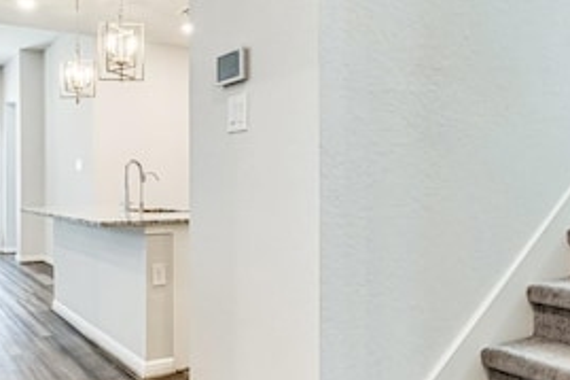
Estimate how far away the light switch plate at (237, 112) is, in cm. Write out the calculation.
Opposite edges: (237, 91), (237, 133)
Real span: about 13.4 cm
Apparent span = 133 - 91 = 42 px
Focal length: about 610 px
Distance = focal length * real span / apparent span = 610 * 13.4 / 42 = 194.6 cm
